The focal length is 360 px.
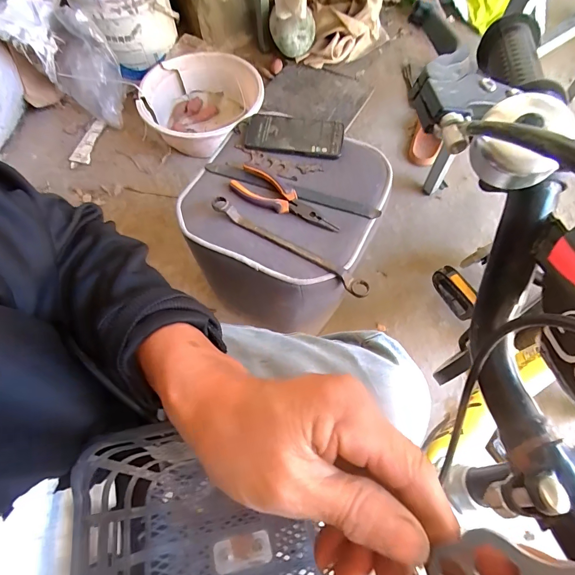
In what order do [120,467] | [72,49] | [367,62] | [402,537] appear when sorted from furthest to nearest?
[367,62]
[72,49]
[120,467]
[402,537]

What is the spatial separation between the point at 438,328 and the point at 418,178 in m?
0.406

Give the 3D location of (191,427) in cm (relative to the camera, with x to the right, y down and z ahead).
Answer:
(-4.7, 6.9, 17.4)

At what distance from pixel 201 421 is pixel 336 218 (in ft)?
1.417

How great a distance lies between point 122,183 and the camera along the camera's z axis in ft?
3.330

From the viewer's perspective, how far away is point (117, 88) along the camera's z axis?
0.891 meters

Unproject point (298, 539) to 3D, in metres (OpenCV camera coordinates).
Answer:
(0.009, 0.212, 0.300)

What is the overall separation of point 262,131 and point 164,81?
0.580 metres

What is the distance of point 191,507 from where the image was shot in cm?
31.9

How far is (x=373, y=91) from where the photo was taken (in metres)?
1.066

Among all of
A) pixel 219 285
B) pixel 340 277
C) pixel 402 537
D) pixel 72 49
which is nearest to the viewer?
pixel 402 537

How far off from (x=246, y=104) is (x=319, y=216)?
63.5cm

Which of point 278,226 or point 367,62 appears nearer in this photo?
point 278,226

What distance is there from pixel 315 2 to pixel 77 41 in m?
0.671

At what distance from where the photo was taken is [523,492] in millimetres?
161

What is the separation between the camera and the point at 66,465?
22.9 centimetres

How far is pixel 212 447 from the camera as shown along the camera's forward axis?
0.163 m

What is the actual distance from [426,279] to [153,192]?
2.444ft

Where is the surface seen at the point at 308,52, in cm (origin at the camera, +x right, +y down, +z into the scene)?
(6.4, -70.9, 107.6)

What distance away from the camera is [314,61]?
1.070m

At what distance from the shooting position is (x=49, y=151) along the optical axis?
37.94 inches

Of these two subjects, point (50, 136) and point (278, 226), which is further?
point (50, 136)
